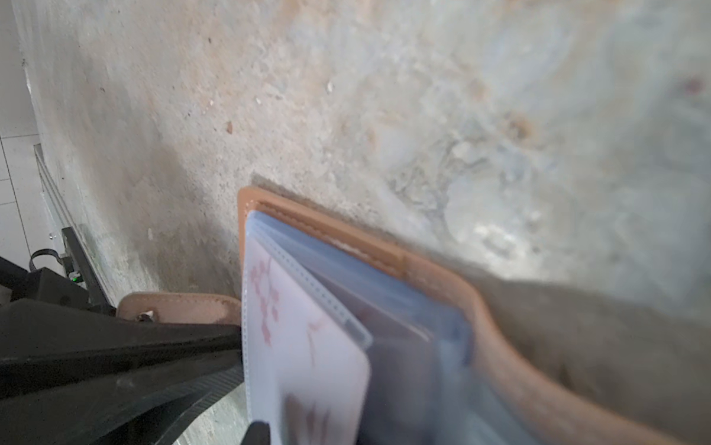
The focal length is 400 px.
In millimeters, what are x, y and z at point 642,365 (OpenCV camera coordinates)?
(36, 17, 58)

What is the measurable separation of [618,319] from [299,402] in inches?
2.71

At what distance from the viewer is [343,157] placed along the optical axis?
86 millimetres

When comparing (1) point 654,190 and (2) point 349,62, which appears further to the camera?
(2) point 349,62

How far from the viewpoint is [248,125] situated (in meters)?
0.110

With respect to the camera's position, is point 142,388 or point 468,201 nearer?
point 468,201

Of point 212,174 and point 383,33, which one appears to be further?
point 212,174

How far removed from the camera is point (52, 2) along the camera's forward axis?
25.5 cm

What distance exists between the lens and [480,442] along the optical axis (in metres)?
0.076

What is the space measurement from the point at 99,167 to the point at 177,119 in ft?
0.548

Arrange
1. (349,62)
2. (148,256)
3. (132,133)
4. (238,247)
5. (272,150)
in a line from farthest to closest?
(148,256), (132,133), (238,247), (272,150), (349,62)

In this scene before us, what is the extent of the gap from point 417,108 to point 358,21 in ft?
0.065

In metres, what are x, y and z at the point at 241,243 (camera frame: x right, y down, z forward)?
(-0.039, 0.007, 0.128)

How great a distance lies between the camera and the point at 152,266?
214mm

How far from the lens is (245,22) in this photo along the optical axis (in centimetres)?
9.9

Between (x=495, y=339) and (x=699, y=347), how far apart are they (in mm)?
24

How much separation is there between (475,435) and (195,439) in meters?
0.211

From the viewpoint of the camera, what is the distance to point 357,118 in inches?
3.19

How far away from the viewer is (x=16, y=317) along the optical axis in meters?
0.114

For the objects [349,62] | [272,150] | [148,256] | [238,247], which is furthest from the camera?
[148,256]

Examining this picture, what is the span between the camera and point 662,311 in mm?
55

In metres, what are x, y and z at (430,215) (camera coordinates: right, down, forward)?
(0.013, -0.001, 0.075)
